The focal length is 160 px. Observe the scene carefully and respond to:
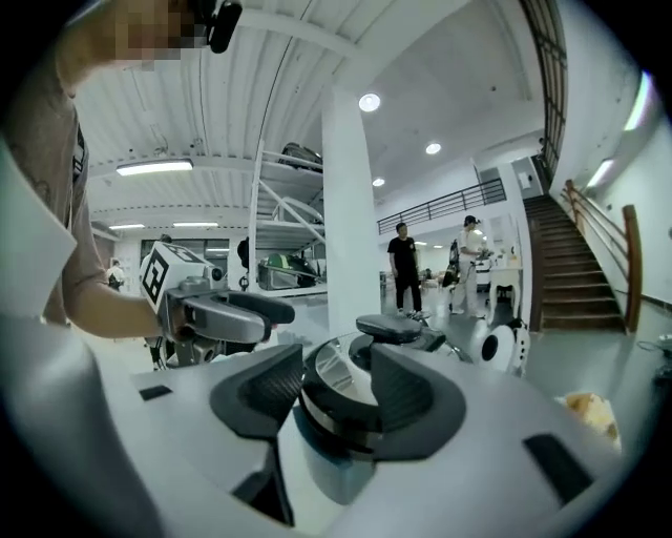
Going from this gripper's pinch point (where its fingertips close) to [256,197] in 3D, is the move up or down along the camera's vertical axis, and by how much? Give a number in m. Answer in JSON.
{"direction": "up", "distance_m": 0.456}

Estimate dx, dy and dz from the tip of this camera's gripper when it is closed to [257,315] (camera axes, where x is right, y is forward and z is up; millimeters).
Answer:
(-64, 25, 8)

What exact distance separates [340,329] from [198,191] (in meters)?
3.914

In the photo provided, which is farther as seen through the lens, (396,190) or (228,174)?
(396,190)

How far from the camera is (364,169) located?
0.952 metres

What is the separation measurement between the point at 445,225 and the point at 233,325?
6.826 meters

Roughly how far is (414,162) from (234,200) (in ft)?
21.422

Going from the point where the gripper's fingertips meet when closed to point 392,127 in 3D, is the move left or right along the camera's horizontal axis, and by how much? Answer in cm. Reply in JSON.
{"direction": "right", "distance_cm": 178.6}

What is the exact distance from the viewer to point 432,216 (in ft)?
18.531

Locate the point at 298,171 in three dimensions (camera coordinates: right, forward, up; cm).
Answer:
(-26.8, 102.6, 67.8)

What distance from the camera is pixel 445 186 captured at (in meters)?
5.075

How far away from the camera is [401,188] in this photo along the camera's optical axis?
666.1 centimetres

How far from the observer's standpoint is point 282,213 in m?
1.032

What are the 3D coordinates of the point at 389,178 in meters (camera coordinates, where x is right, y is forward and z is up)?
(2.422, 6.495, 4.018)

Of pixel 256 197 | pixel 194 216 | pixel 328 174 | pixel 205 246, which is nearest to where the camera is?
pixel 256 197

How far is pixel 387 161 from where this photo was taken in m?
5.592

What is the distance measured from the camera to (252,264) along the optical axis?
2.643 ft

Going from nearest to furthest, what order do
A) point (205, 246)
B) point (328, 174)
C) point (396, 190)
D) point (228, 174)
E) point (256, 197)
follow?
point (256, 197), point (328, 174), point (228, 174), point (205, 246), point (396, 190)

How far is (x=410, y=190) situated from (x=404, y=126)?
294.0 centimetres

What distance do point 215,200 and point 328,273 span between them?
389.0cm

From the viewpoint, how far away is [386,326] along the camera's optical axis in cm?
18.8

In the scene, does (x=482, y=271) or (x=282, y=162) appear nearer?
(x=282, y=162)

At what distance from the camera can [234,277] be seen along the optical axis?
17.083ft

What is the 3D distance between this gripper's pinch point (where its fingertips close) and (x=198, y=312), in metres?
0.131

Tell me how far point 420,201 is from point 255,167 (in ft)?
22.749

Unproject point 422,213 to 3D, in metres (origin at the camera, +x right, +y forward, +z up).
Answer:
(3.632, 5.982, 2.190)

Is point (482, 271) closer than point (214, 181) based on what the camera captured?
No
